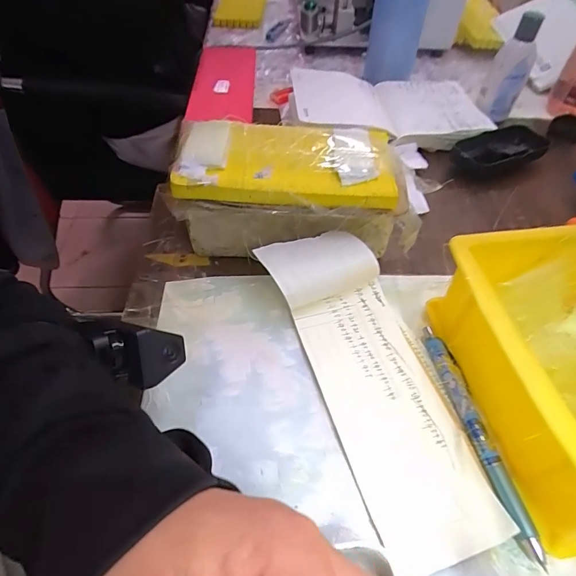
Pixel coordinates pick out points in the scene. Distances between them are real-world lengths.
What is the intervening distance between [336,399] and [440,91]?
0.433 meters

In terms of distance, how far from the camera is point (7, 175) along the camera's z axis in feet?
2.442

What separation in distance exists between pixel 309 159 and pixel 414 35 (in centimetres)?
35.5

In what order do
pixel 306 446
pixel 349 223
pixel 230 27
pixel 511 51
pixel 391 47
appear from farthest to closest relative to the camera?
1. pixel 230 27
2. pixel 391 47
3. pixel 511 51
4. pixel 349 223
5. pixel 306 446

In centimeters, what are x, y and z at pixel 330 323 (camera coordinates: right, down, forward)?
(3.1, 2.6, 29.7)

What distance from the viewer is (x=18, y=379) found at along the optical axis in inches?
7.15

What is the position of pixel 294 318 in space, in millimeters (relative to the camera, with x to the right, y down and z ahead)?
(4, 22, 298)

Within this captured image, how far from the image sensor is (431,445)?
9.65 inches

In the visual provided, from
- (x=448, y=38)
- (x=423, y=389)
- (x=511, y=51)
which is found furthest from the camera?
(x=448, y=38)

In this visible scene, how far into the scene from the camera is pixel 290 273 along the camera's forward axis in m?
0.291

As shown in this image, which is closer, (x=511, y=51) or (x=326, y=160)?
(x=326, y=160)

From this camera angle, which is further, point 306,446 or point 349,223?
point 349,223

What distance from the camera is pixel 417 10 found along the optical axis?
483 millimetres

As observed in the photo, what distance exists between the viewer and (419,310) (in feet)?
1.020

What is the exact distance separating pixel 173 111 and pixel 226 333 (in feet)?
1.819

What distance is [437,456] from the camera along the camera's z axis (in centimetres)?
24.0

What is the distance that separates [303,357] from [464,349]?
11.1 centimetres

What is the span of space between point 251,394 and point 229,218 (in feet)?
0.431

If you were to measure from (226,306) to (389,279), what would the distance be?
0.135 metres

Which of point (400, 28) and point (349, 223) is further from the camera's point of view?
point (400, 28)

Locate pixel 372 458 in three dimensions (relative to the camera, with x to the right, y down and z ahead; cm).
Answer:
(5.1, 10.2, 24.0)

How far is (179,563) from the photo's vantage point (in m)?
0.095

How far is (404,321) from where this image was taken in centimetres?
30.3
